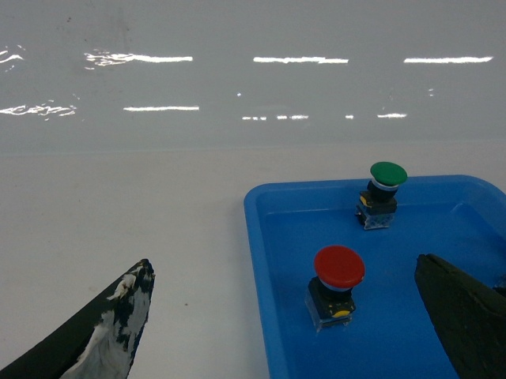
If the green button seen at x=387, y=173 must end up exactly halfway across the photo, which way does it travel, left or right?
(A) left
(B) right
(A) left
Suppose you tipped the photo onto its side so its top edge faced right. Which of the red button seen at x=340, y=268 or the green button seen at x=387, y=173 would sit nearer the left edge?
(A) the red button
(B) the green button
(A) the red button
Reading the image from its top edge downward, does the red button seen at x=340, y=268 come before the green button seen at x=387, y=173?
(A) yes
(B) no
(B) no
